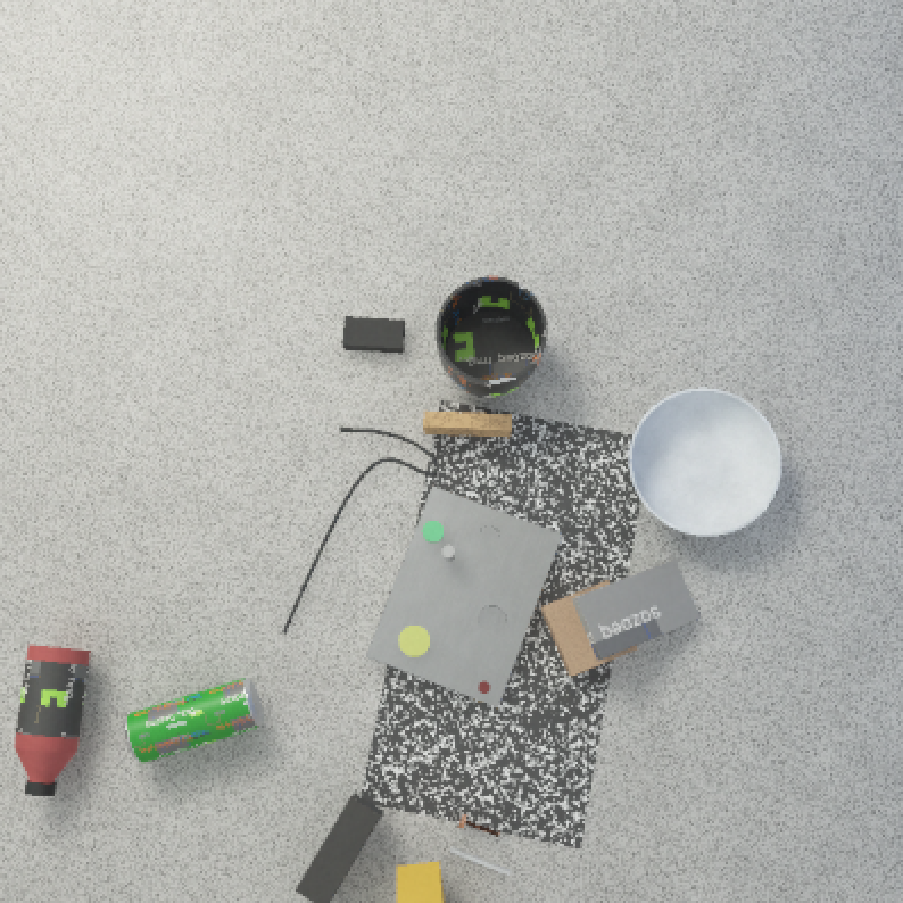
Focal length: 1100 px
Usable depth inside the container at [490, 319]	7.4 centimeters
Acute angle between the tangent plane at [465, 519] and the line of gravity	90 deg
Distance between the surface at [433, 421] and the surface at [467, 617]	20.9 centimeters
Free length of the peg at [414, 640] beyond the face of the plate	0.7 centimeters
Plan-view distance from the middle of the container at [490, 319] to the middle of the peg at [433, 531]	20.8 centimeters
